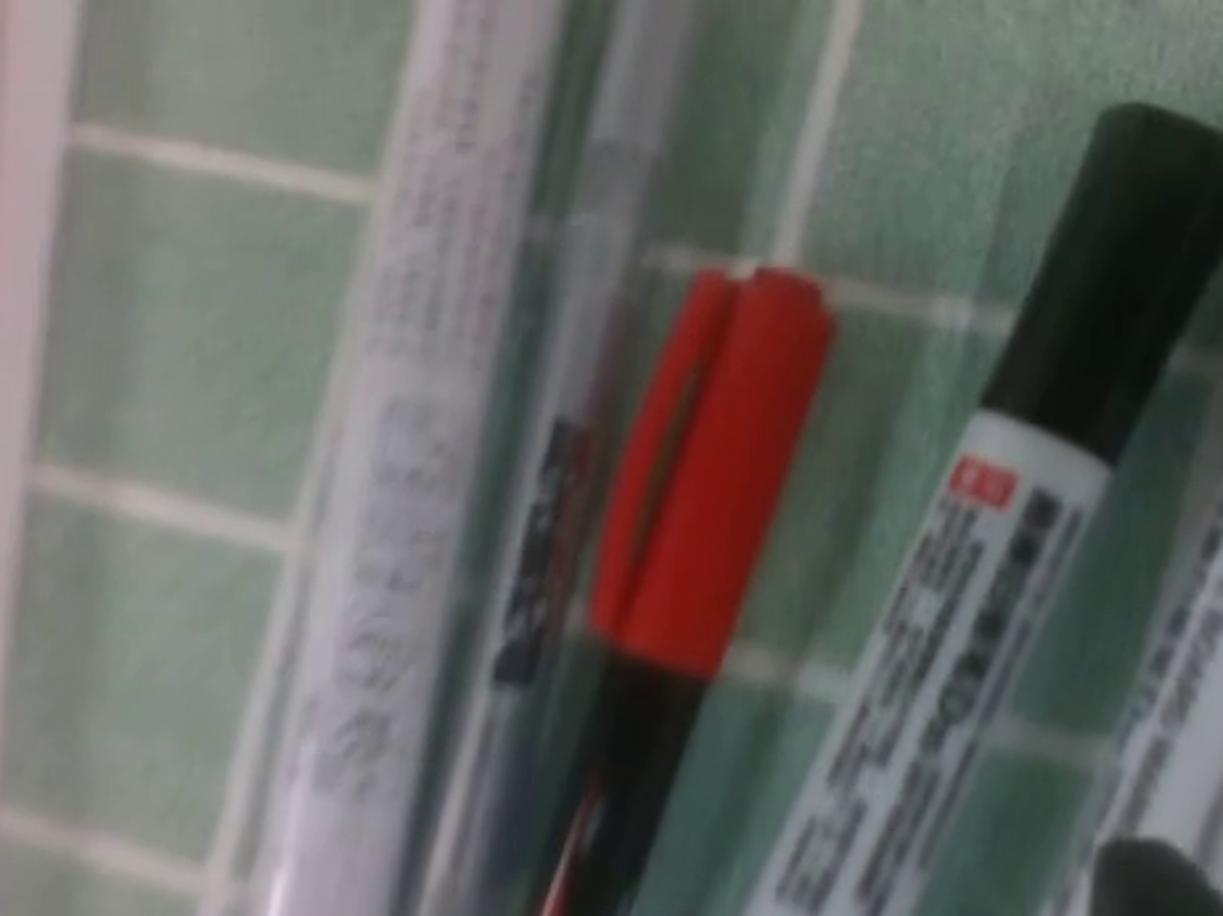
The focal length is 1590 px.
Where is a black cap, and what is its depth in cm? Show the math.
Location: (1160, 197)
Edges: (1049, 430), (1192, 123)
Span in the image = sqrt((1192 - 1049)^2 + (430 - 123)^2) = 339 px
True span: about 3.2 cm
Distance = focal length * true span / span in the image = 1590 * 3.2 / 339 = 15.0 cm
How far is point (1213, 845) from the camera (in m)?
0.151
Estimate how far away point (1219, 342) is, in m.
0.167
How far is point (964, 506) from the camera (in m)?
0.157
